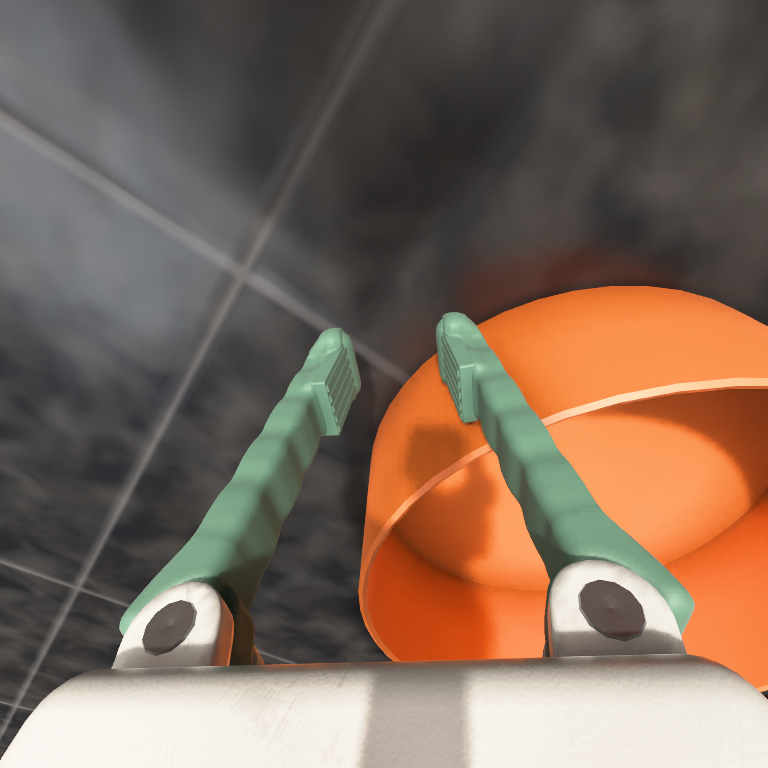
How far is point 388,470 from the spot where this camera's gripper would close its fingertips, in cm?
5.5

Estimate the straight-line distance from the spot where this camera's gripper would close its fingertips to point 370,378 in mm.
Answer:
50

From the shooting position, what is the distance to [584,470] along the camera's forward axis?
0.820 ft

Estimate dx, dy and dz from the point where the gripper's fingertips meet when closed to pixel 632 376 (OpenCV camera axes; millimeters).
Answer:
(76, 10, -48)

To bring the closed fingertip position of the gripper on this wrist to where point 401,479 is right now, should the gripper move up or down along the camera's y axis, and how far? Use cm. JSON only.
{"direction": "down", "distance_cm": 5.4}

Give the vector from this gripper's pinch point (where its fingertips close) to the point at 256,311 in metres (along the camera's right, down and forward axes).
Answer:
(-0.072, -0.025, 0.028)

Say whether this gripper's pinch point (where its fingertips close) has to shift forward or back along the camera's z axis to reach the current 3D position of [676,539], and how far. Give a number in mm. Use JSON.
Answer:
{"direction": "forward", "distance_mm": 106}

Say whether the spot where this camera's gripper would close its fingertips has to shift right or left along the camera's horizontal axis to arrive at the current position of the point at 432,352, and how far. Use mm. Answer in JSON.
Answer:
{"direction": "right", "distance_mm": 21}

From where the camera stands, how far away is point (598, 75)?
148 mm

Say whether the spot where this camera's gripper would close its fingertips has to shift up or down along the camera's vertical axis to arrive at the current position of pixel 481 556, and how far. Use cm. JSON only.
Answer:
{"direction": "down", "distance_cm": 14.6}

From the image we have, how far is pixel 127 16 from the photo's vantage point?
0.14 meters

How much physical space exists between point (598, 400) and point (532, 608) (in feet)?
0.85

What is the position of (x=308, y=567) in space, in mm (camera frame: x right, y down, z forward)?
(-63, 153, 326)

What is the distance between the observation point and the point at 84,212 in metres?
0.18

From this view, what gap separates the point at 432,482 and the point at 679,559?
267mm

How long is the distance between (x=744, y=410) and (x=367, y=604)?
9.18 inches

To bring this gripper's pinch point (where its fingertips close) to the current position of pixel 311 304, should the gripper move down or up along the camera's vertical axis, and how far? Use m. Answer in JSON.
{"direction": "up", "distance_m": 0.028}

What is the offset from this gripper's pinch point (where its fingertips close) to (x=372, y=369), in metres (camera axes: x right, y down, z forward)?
(-0.012, 0.005, 0.044)

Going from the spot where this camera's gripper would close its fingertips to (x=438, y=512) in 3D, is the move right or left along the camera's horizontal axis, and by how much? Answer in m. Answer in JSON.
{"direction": "right", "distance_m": 0.033}

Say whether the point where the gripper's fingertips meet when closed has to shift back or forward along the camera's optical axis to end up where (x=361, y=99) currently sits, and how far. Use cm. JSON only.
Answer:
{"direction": "back", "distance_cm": 2.2}
